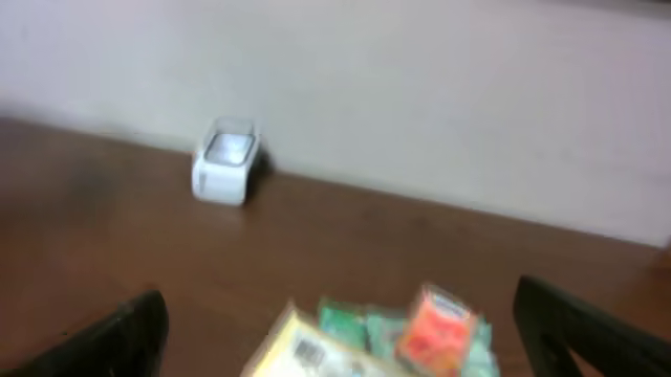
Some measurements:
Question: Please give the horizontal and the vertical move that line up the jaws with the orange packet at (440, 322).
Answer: 0.097 metres to the right / 0.168 metres down

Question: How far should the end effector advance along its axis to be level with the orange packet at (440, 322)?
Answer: About 0.158 metres

